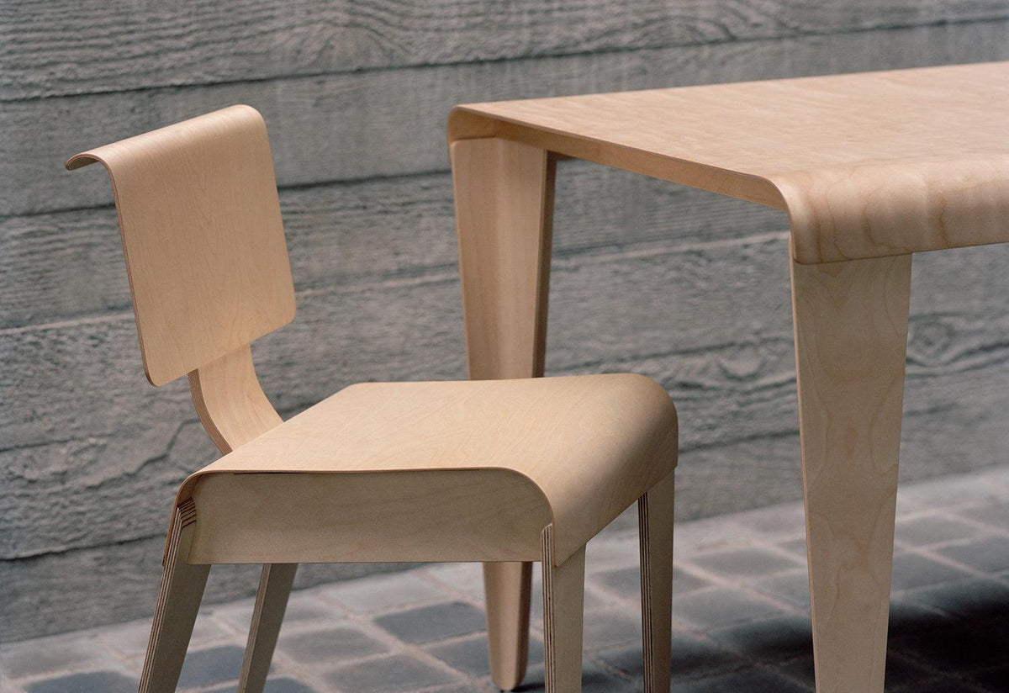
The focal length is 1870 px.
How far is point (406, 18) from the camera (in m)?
2.57
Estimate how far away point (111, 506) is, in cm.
255.3
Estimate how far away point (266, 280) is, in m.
1.99
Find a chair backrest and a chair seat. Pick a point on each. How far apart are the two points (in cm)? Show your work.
Chair backrest: at (200, 237), depth ≈ 186.5 cm
Chair seat: at (438, 471), depth ≈ 169.8 cm
Offset across the image ≈ 32.9 cm
Depth offset = 186.5 − 169.8 = 16.7 cm
Distance = √(offset across the image² + depth offset²) = √(32.9² + 16.7²) = 36.9 cm
